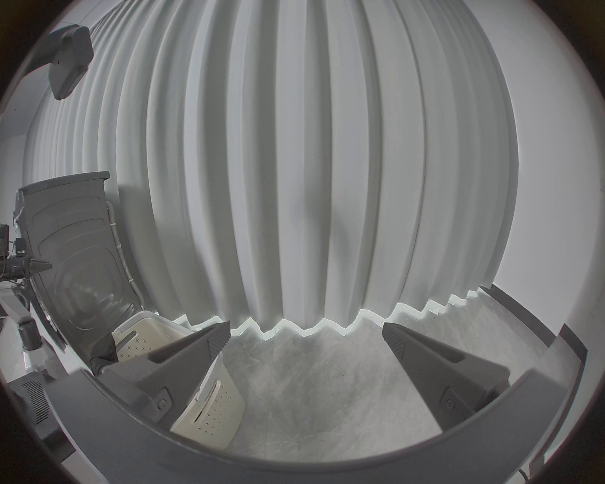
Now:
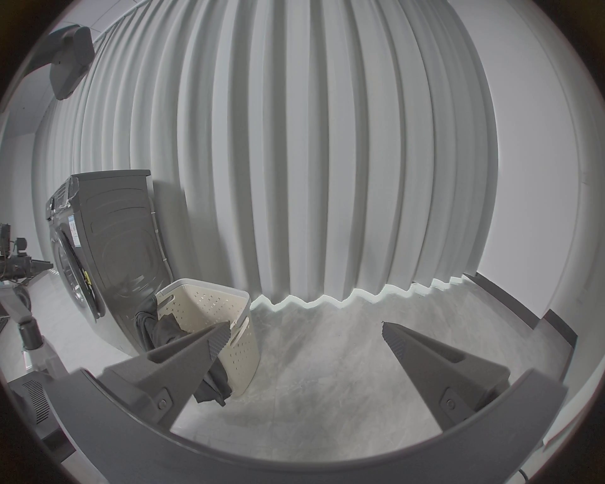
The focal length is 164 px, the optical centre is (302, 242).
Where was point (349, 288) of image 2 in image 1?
[355, 311]
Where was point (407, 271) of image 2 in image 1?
[424, 289]
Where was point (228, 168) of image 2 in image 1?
[198, 163]
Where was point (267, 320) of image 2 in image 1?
[254, 353]
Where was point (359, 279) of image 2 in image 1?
[366, 299]
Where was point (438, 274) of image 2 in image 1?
[456, 290]
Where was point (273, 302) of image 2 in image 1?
[263, 330]
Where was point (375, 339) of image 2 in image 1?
[386, 377]
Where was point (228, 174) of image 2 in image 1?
[198, 171]
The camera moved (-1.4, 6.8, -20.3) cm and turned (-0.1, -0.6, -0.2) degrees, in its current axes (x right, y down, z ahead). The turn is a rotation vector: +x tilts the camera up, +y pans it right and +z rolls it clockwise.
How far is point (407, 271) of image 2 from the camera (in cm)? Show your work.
Same point in image 1: (424, 289)
Lens distortion: too large to triangulate
Depth ≈ 94.8 cm
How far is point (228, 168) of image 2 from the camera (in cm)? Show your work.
Same point in image 1: (198, 163)
Lens distortion: too large to triangulate
Depth ≈ 68.7 cm
